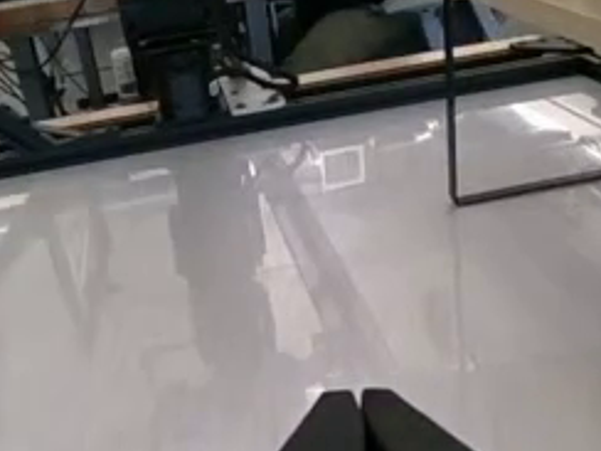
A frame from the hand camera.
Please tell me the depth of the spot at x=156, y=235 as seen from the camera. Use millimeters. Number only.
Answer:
526
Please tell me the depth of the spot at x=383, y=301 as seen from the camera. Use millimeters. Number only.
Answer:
415
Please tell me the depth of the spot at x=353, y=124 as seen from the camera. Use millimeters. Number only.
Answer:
673
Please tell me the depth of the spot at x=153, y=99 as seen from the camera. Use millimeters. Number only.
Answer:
727
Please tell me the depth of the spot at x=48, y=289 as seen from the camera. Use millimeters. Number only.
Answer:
475
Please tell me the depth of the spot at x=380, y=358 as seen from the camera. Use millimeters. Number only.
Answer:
369
